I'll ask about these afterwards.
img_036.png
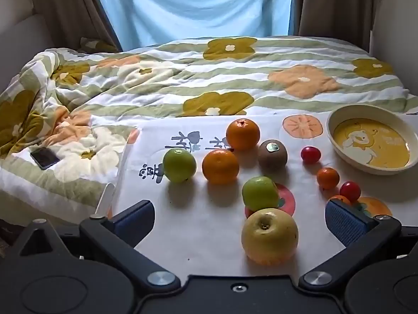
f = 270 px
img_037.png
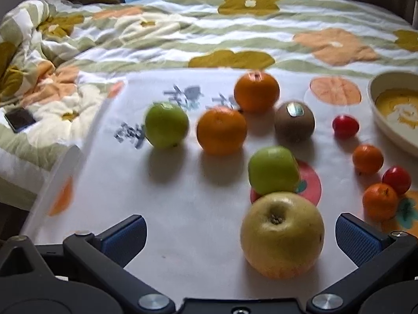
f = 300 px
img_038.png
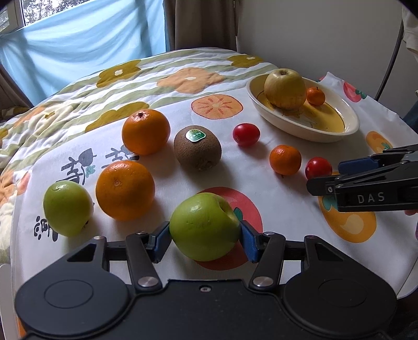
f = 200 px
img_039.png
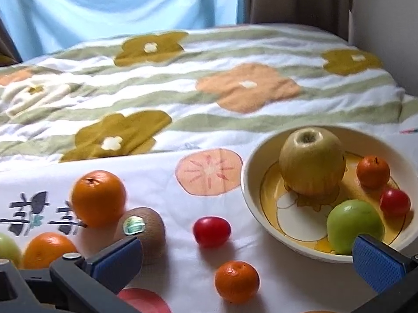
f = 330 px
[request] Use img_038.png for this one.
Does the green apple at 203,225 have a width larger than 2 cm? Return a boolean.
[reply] True
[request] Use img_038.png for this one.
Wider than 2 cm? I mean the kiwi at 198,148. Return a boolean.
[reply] True
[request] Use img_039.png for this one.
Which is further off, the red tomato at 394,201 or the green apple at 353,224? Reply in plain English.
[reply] That would be the red tomato.
